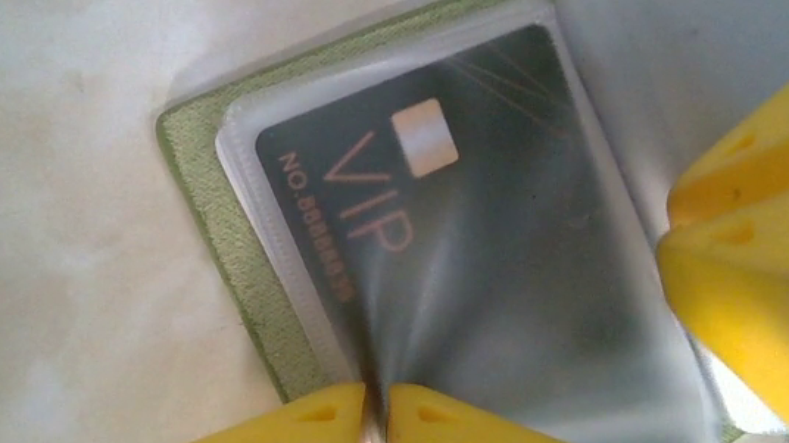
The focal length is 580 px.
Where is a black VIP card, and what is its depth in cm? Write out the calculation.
Location: (433, 190)
Endpoints: (396, 76), (506, 362)
Size in the image = sqrt((506 - 396)^2 + (362 - 76)^2) = 306 px
True size: about 5.1 cm
Distance = focal length * true size / size in the image = 580 * 5.1 / 306 = 9.7 cm
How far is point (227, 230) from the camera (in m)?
0.10
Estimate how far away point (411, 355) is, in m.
0.09
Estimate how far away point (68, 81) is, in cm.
9.0
